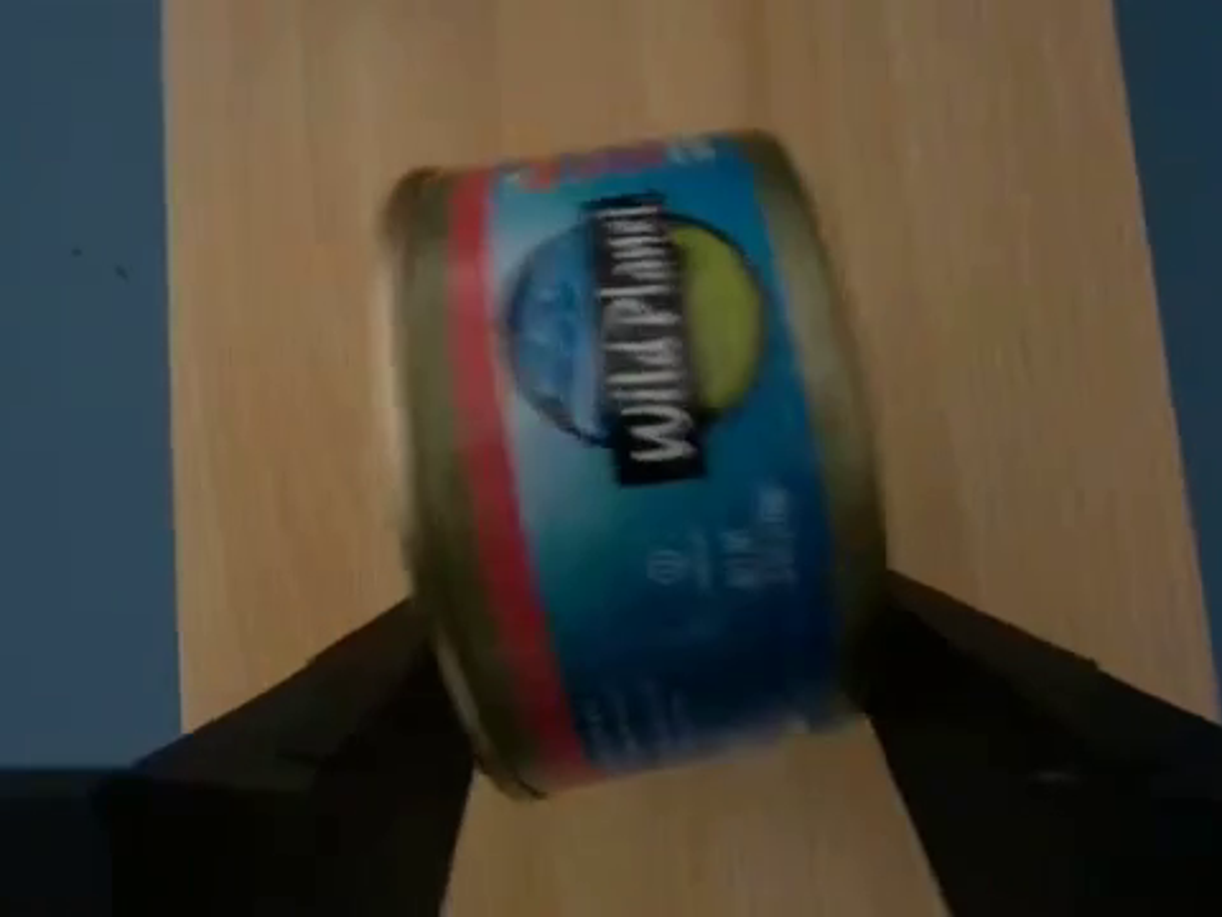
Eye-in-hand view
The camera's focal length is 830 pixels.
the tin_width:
0.043 meters
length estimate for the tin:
0.062 meters
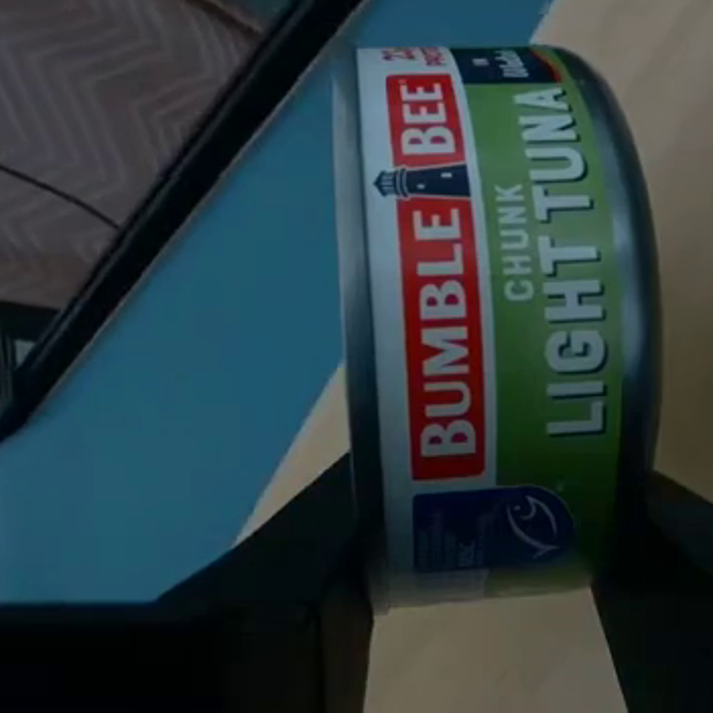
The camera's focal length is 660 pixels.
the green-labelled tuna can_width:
0.035 meters
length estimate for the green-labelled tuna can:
0.071 meters
